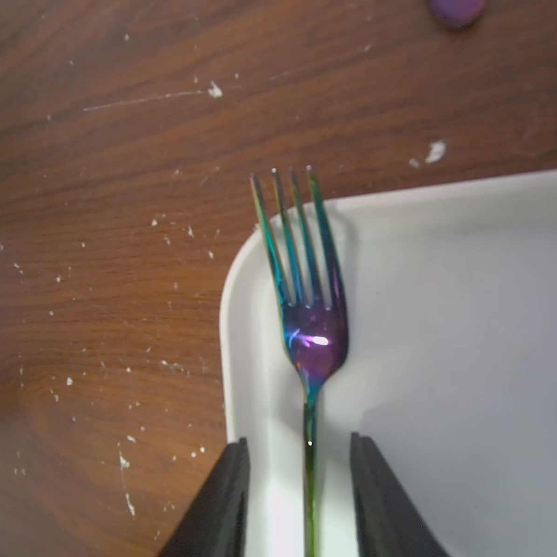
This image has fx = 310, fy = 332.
If an object at the centre and the white tray located at column 505, row 337 were listed from right to left, would the white tray located at column 505, row 337 be listed after or before the centre object? Before.
Suppose another picture is butted against this photo's right edge. Is the white tray located at column 505, row 337 nearer that shared border than the opposite edge? Yes.
